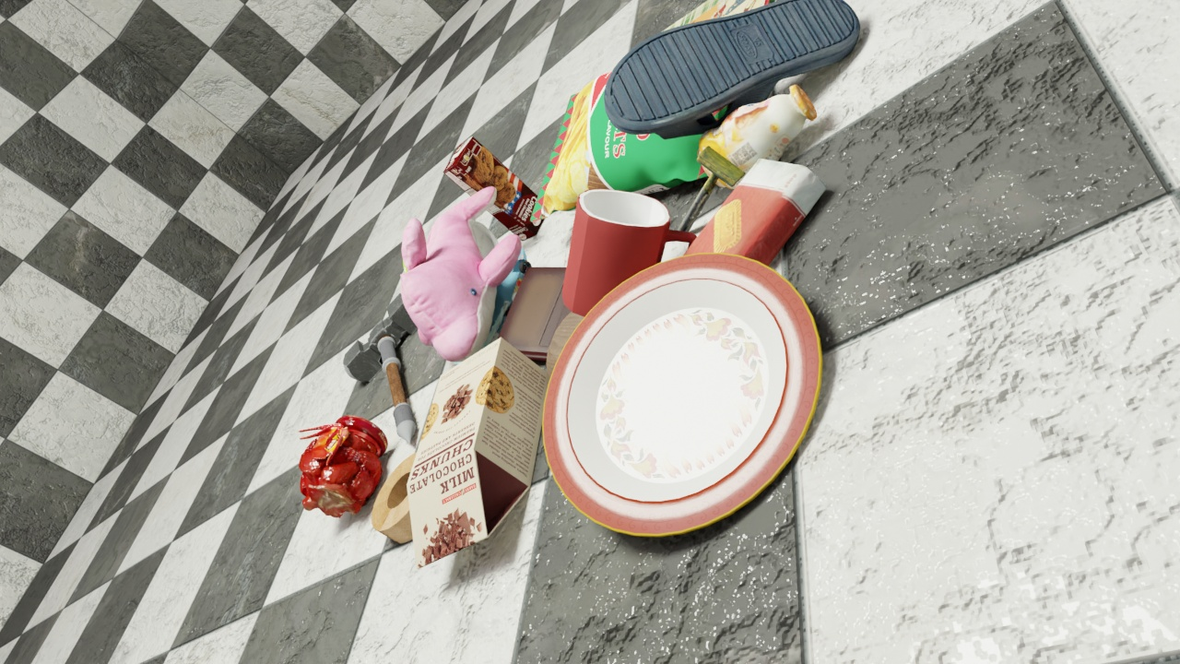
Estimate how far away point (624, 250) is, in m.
0.734
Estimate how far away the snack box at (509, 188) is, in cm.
110.7
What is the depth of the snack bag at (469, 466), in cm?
79.3
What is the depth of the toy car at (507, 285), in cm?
101.3
